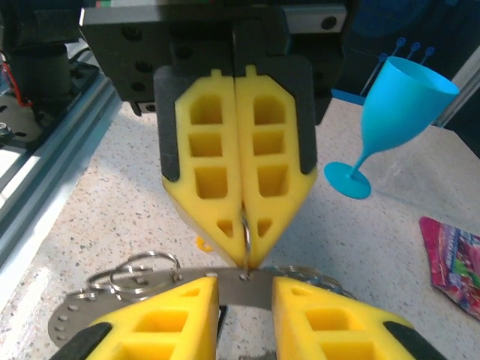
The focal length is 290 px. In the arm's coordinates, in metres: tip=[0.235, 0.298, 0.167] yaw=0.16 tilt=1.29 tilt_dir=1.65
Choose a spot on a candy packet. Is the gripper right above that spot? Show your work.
Candy packet: pixel (452, 247)
Where the gripper would land: (230, 314)
Gap right in the image ≈ 0.296 m
Gap up in the image ≈ 0.157 m
Image right, in the arm's axes = (cos(yaw), sin(yaw)) = (cos(0.16), sin(0.16)) = (0.987, 0.159)
Image up, in the arm's axes = (-sin(yaw), cos(yaw)) = (-0.159, 0.987)
Move = gap right × image right + gap up × image up = 0.296 × (0.987, 0.159) + 0.157 × (-0.159, 0.987) = (0.267, 0.202) m
New position = tip + move = (0.235, 0.298) + (0.267, 0.202) = (0.502, 0.500) m
Distance to move = √(0.267² + 0.202²) = 0.335 m
Lined up (within 0.02 m)? 0.335 ≥ 0.02, so no
